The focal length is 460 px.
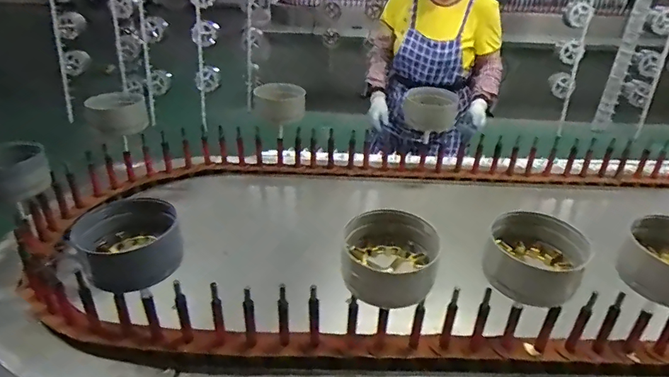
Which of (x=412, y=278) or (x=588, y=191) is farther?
(x=588, y=191)

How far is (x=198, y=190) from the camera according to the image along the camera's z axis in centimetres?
126.7

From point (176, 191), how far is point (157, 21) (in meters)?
1.489

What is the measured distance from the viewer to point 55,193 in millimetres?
1080

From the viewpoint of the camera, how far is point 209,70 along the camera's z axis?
2.415m

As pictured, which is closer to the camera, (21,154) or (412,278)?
(412,278)

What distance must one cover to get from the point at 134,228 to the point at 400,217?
0.411 m

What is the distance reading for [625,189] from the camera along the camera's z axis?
133.4 cm

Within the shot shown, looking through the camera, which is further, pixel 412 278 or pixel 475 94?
pixel 475 94

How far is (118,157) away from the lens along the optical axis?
116.3 centimetres

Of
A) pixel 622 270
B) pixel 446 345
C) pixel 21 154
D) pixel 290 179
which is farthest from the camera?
pixel 290 179

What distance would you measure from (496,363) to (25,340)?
0.786 metres

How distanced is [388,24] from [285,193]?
933mm

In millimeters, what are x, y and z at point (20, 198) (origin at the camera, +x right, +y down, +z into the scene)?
(-566, 18, 824)

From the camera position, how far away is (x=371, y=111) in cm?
187.9

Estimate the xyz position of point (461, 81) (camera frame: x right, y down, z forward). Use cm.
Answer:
(50.6, -42.5, 182.3)

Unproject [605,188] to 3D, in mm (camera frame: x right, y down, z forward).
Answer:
(792, -1, 1339)

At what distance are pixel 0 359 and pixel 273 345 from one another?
0.436 meters

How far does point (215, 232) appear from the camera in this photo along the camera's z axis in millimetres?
1203

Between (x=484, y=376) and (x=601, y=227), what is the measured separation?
2.616 ft

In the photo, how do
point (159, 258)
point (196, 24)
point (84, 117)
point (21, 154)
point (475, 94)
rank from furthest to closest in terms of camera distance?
point (196, 24), point (475, 94), point (84, 117), point (21, 154), point (159, 258)

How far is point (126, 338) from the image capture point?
0.757 meters

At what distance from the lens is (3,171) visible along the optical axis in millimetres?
787
